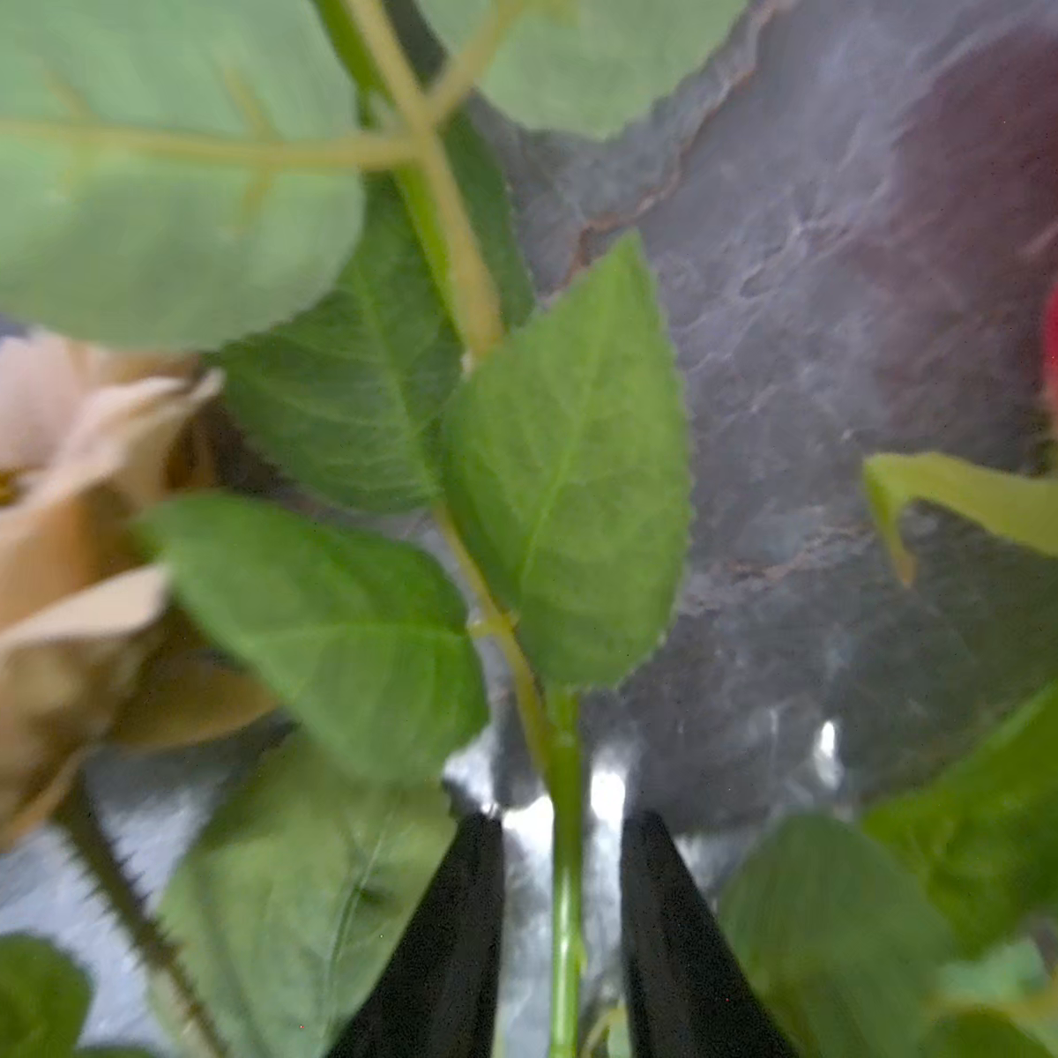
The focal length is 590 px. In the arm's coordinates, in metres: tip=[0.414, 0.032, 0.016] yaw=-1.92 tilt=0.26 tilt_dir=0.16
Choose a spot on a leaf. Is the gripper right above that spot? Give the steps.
Leaf: pixel (66, 152)
Spot straight below the gripper: (561, 833)
Error right in the picture ≈ -0.042 m
Error up in the picture ≈ 0.089 m
Picture right, in the arm's axes = (cos(yaw), sin(yaw)) = (cos(-1.92), sin(-1.92)) = (-0.342, -0.940)
Picture up, in the arm's axes = (-sin(yaw), cos(yaw)) = (0.940, -0.342)
Move = error right * picture right + error up * picture up = -0.042 * (-0.342, -0.940) + 0.089 * (0.940, -0.342) = (0.098, 0.009) m
New position = tip + move = (0.414, 0.032) + (0.098, 0.009) = (0.512, 0.041) m
Length of the move = sqrt(0.098^2 + 0.009^2) = 0.098 m
Lined up (within 0.02 m)? 0.098 >= 0.02, so no
